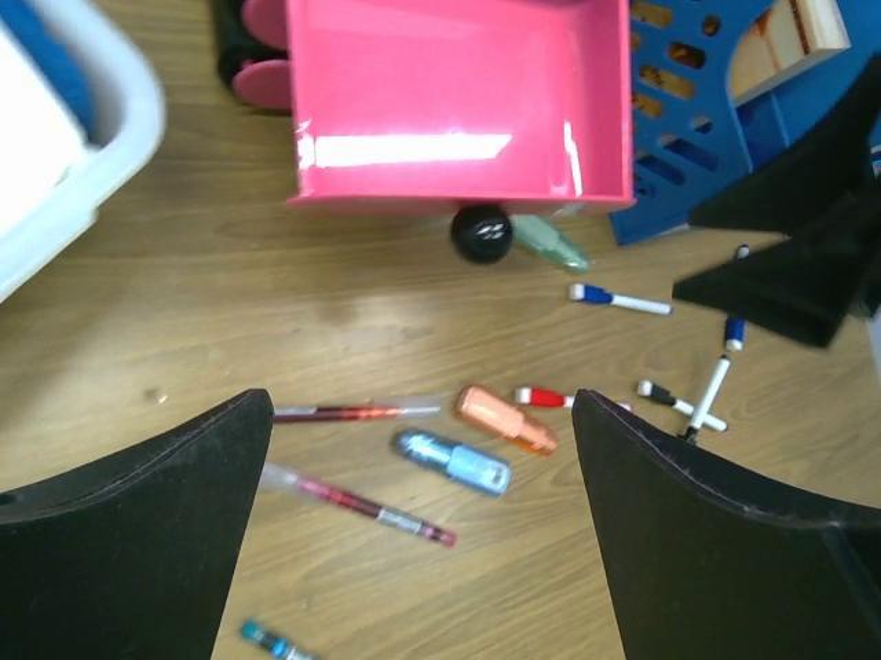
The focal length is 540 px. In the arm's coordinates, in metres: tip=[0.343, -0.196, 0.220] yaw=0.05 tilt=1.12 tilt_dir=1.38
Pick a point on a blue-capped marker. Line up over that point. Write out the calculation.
Blue-capped marker: pixel (580, 292)
Where the gripper would land: (289, 422)
Offset right in the image ≈ 0.221 m
Offset up in the image ≈ 0.105 m
Image right, in the arm's axes = (cos(yaw), sin(yaw)) = (cos(0.05), sin(0.05)) = (0.999, 0.050)
Image up, in the arm's axes = (-sin(yaw), cos(yaw)) = (-0.050, 0.999)
Move = offset right * image right + offset up * image up = 0.221 * (0.999, 0.050) + 0.105 * (-0.050, 0.999) = (0.216, 0.116) m
New position = tip + move = (0.343, -0.196) + (0.216, 0.116) = (0.559, -0.080) m
Distance to move = sqrt(0.216^2 + 0.116^2) = 0.245 m
Lined up already (within 0.02 m)? 0.245 >= 0.02, so no
